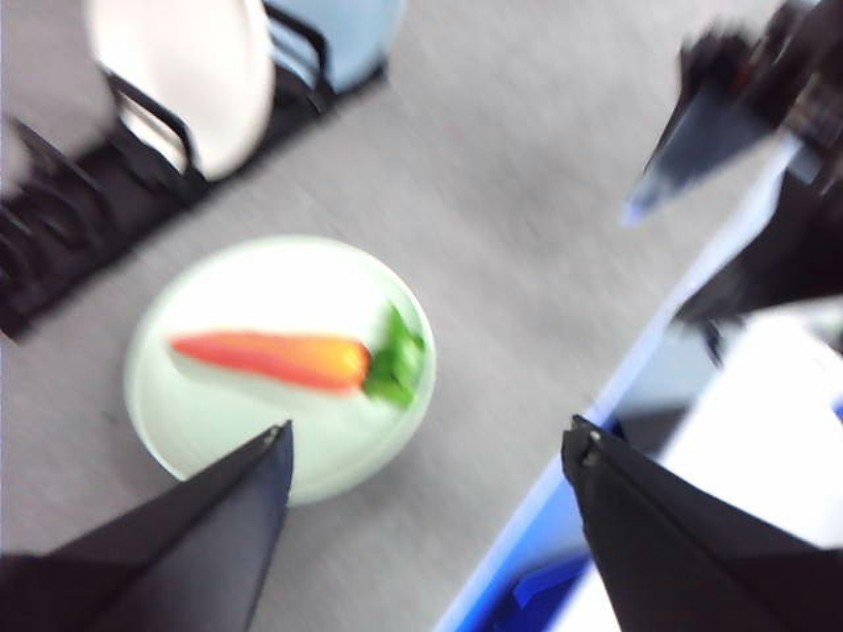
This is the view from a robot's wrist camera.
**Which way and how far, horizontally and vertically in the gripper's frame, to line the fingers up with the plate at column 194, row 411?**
left by 16.3 cm / down by 13.4 cm

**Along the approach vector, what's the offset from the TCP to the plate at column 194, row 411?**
~25.0 cm

